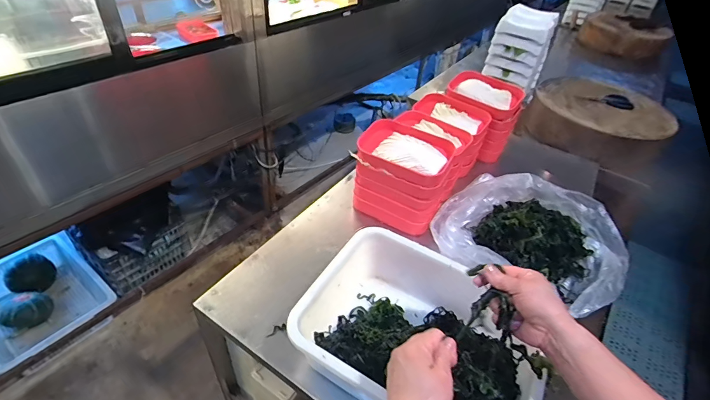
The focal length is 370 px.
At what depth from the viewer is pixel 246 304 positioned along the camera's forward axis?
2.146ft

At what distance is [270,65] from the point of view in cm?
168.0

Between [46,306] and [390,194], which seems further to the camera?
[46,306]

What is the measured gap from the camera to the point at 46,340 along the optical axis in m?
1.165

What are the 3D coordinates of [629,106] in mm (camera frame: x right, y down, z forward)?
(837, -286, 1136)

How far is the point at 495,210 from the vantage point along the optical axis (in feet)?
2.612

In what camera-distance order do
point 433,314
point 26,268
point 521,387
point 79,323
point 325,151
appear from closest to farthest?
point 521,387 < point 433,314 < point 79,323 < point 26,268 < point 325,151

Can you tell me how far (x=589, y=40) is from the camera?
65.94 inches

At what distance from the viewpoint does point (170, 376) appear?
1.260 meters

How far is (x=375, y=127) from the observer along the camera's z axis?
0.771 metres

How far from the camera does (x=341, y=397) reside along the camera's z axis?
1.779ft

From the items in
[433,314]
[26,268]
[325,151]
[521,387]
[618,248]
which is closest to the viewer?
[521,387]

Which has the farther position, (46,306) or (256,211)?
(256,211)

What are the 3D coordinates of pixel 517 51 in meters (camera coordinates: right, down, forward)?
(0.477, -0.436, 1.093)

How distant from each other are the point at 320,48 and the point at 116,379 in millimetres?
1504

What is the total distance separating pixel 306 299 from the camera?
54.5cm

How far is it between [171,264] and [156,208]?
23.6 cm

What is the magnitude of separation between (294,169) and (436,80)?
36.13 inches

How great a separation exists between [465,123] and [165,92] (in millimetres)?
1300

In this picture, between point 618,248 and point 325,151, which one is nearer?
point 618,248

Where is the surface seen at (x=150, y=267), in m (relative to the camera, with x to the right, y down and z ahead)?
(-0.789, 0.259, 1.437)

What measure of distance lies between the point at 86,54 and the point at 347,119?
1.536 meters

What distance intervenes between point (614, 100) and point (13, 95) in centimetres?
162.7
